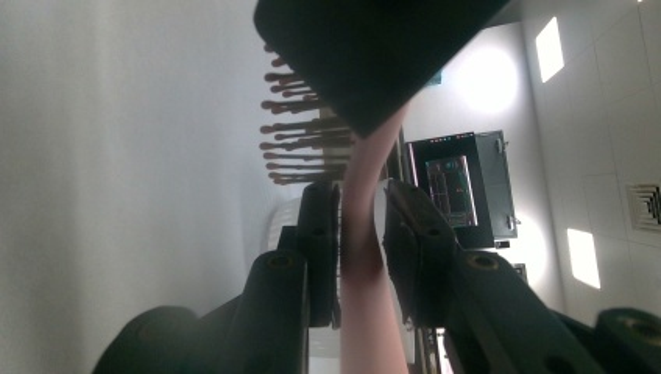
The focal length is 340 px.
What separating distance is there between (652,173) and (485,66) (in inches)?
77.17

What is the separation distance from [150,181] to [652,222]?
127.26 inches

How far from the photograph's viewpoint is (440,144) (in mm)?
1796

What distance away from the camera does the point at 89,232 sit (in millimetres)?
117

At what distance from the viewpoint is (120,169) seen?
0.437 ft

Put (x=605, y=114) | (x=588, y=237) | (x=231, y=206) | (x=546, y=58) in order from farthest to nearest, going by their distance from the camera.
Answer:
(x=546, y=58), (x=588, y=237), (x=605, y=114), (x=231, y=206)

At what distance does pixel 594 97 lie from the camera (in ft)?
9.011

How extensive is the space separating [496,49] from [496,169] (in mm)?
1332

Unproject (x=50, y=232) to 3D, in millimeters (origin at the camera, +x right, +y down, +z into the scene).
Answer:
(-87, 14, 105)

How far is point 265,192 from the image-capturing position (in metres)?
0.261

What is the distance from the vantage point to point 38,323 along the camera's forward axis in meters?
0.098

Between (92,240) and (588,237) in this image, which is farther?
(588,237)

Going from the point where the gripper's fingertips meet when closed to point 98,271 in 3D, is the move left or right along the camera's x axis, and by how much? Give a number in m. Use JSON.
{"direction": "left", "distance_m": 0.090}

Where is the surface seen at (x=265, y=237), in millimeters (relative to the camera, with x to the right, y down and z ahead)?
(-47, 37, 251)

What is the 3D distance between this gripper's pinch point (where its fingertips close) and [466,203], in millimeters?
1763

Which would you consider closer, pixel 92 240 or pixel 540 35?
pixel 92 240

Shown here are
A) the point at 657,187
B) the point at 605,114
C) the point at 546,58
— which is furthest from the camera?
the point at 546,58

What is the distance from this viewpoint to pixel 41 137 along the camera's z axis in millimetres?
106

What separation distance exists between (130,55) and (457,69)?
13.634 ft

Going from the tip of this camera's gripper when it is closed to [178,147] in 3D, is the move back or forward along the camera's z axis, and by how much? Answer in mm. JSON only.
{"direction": "forward", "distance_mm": 56}

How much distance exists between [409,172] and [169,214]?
5.762ft

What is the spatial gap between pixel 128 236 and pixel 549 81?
13.337ft

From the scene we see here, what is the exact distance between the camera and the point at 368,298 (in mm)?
89

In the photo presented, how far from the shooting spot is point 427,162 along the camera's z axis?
71.21 inches

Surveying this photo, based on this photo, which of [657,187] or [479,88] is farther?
[479,88]

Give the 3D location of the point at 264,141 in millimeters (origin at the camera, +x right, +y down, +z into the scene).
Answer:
(-52, -37, 272)

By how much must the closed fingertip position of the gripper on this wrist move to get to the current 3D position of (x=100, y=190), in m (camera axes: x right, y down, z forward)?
(-0.093, -0.007, 0.011)
